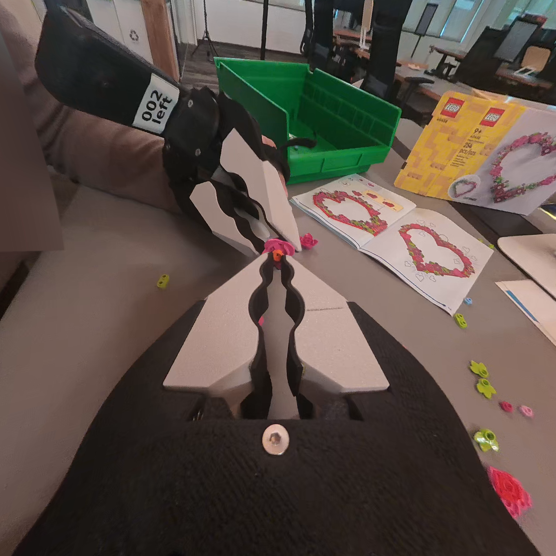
The depth of pixel <329, 129> is 49.0 cm.
Comparing how far the open booklet at <391, 234> and pixel <124, 68> are from the camera, the farther is the open booklet at <391, 234>.
In this image, the depth of the yellow box at <482, 150> is roughly 34.6 cm.
The flower at <272, 244> sits 14.9 cm from the camera.
